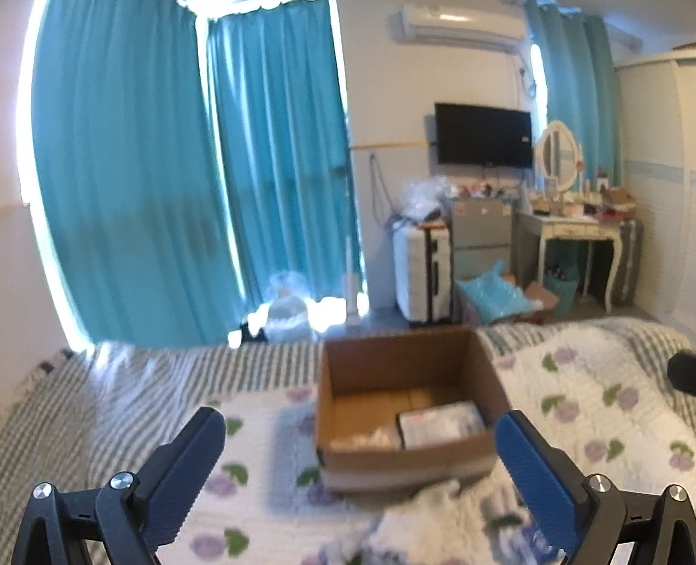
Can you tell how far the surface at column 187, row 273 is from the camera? 1.604 meters
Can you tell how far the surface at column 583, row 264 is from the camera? 2.127 meters
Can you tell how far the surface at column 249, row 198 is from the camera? 2.181 meters
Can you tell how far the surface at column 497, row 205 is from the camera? 1.792 meters
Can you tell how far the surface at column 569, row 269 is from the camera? 2.000 meters
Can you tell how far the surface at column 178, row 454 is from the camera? 0.072 meters
